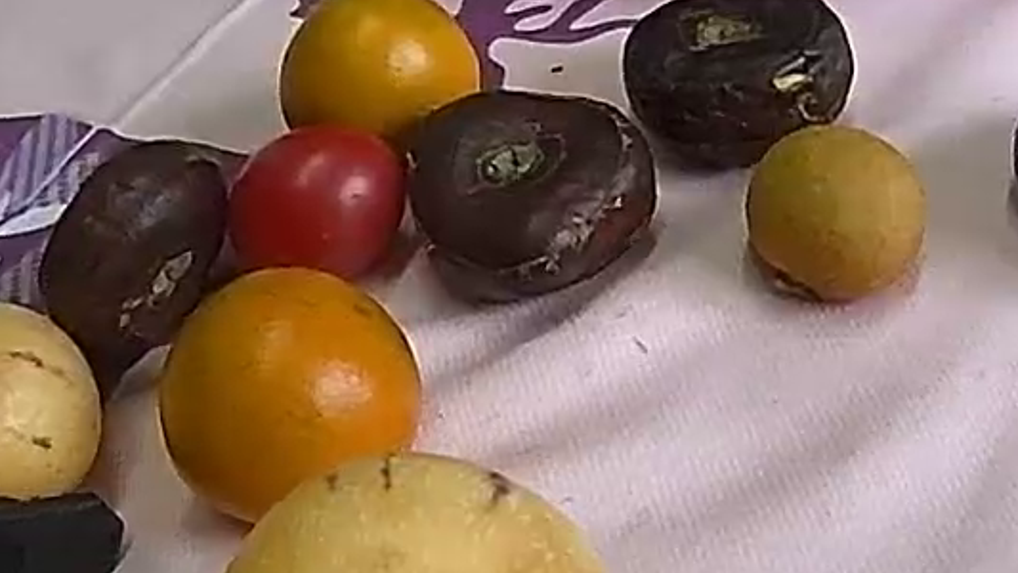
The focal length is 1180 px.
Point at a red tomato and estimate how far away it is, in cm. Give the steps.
Pixel: (323, 191)
Endpoints: (232, 193), (403, 207)
Apparent size = √((403 - 232)² + (207 - 193)²) = 172 px
True size ≈ 3.0 cm
Distance from the camera = focal length × true size / apparent size = 1180 × 3.0 / 172 = 20.6 cm
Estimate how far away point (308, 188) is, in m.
0.197
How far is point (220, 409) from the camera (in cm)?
16.1
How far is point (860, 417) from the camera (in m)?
0.165
